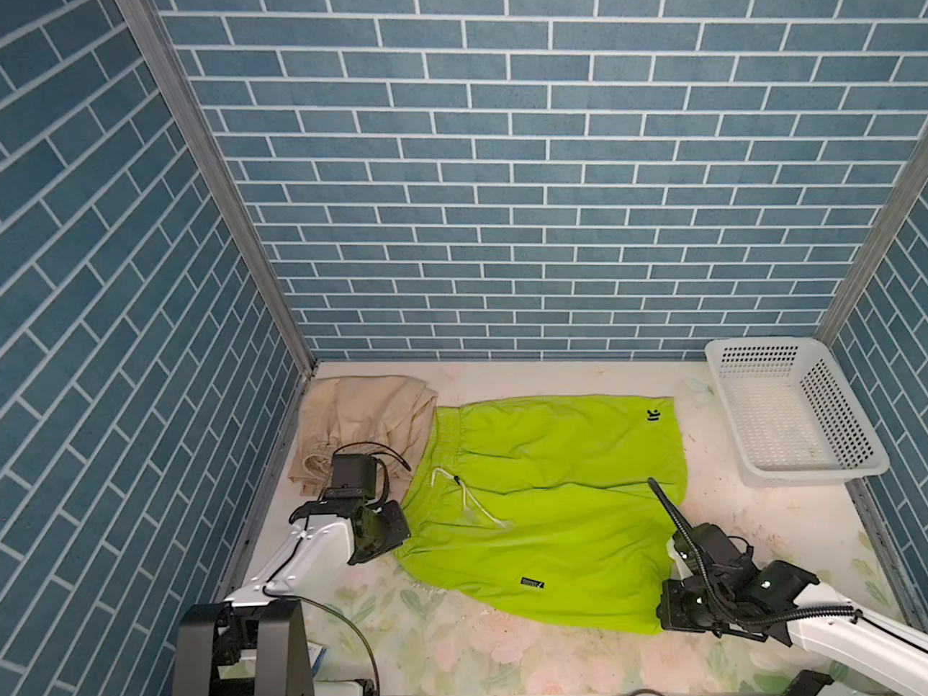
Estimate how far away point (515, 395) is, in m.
1.179
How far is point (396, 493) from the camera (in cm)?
101.9
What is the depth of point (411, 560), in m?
0.898
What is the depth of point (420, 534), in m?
0.936
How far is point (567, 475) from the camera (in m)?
1.042
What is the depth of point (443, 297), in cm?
115.1
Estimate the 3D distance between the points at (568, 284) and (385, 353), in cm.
47.7
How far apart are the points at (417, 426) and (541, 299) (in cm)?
37.9
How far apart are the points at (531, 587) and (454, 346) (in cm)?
62.6
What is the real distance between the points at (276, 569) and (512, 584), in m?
0.454
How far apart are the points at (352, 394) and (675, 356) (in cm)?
75.4
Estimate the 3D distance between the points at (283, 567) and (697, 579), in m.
0.490
